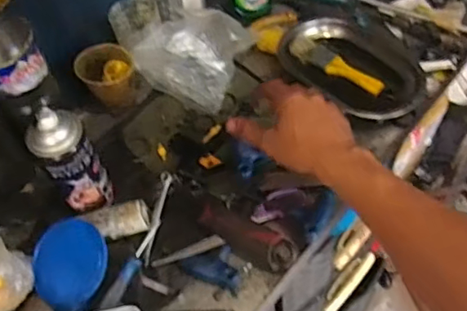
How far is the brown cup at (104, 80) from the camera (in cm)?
78.4
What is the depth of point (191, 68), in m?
0.781
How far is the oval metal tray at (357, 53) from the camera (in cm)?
81.5
